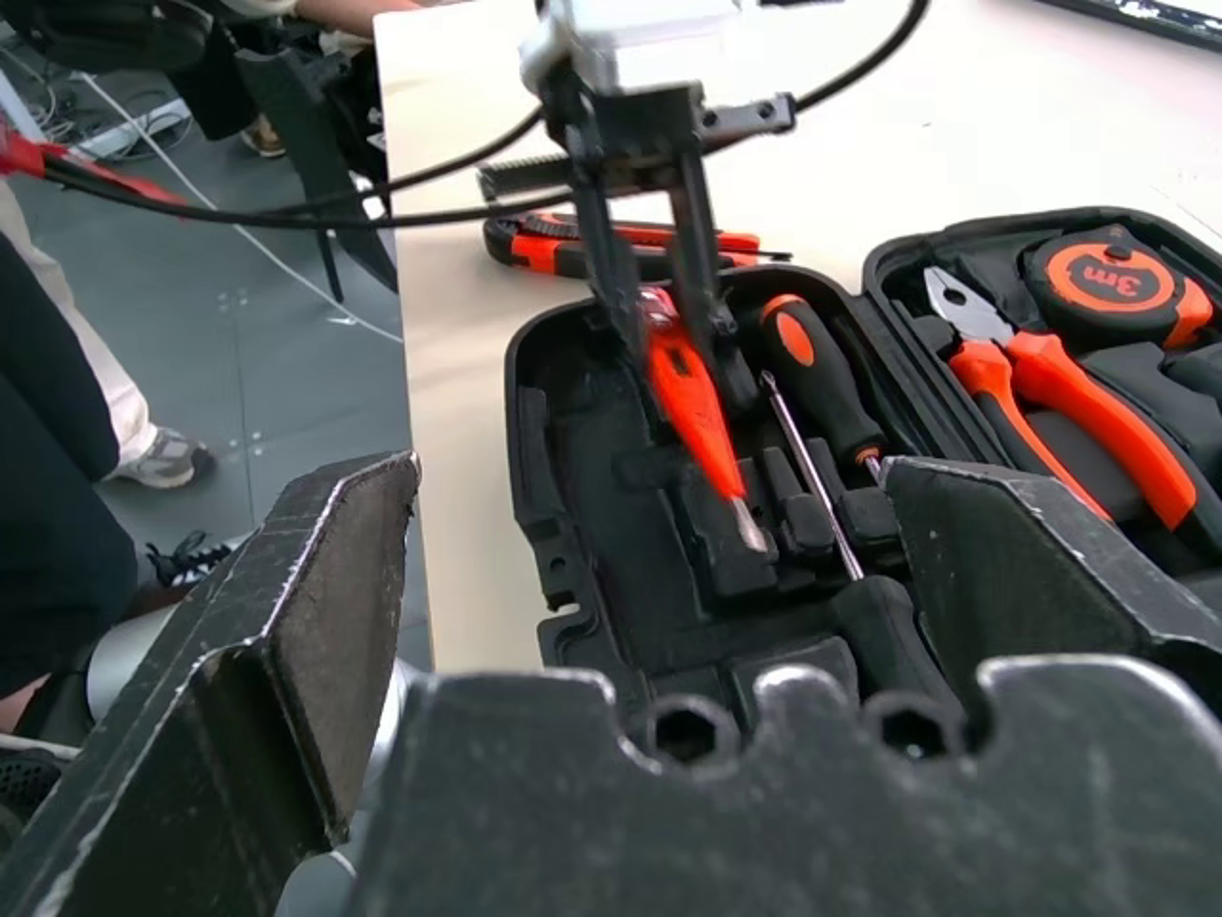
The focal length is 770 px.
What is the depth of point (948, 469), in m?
0.086
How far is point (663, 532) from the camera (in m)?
0.259
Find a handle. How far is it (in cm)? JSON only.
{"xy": [982, 367], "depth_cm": 27.0}
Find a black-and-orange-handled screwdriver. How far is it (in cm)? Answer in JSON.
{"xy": [808, 362], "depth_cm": 28.2}
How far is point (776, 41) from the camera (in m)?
0.534
